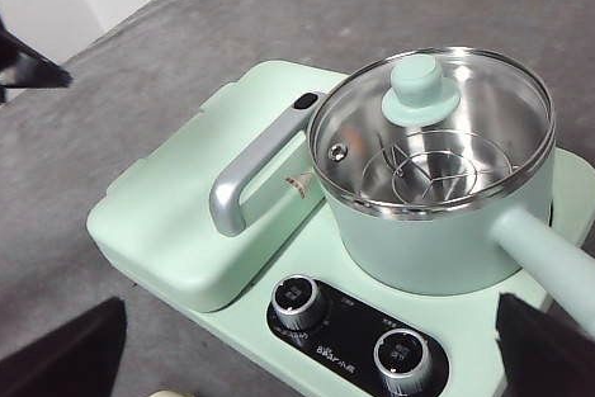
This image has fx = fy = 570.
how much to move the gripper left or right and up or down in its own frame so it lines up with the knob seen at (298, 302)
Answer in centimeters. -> 0.9 cm to the left, 14.4 cm down
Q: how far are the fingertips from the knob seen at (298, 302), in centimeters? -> approx. 26.4 cm
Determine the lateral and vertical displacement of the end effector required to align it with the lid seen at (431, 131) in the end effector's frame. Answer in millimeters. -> 77 mm to the right, 33 mm down
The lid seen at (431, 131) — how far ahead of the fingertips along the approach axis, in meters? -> approx. 0.247 m
